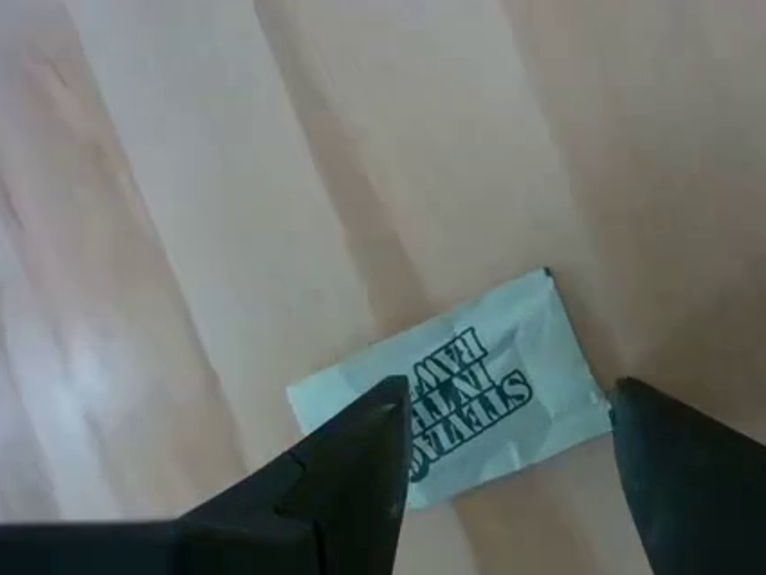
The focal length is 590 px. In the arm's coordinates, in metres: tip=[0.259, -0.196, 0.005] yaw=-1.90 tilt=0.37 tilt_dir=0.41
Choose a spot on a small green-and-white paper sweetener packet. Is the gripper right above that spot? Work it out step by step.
Small green-and-white paper sweetener packet: pixel (509, 402)
Going straight down, the gripper lands at: (513, 403)
Gap right in the picture: about 0.000 m
Gap up in the picture: about 0.001 m
Picture right, in the arm's axes = (cos(yaw), sin(yaw)) = (cos(-1.90), sin(-1.90)) = (-0.323, -0.946)
Picture up, in the arm's axes = (-sin(yaw), cos(yaw)) = (0.946, -0.323)
Move = gap right * picture right + gap up * picture up = 0.000 * (-0.323, -0.946) + 0.001 * (0.946, -0.323) = (0.001, 0.000) m
Goal = tip + move = (0.259, -0.196) + (0.001, 0.000) = (0.260, -0.196) m
Distance to move = sqrt(0.001^2 + 0.000^2) = 0.001 m
Lined up (within 0.02 m)? 0.001 < 0.02, so yes
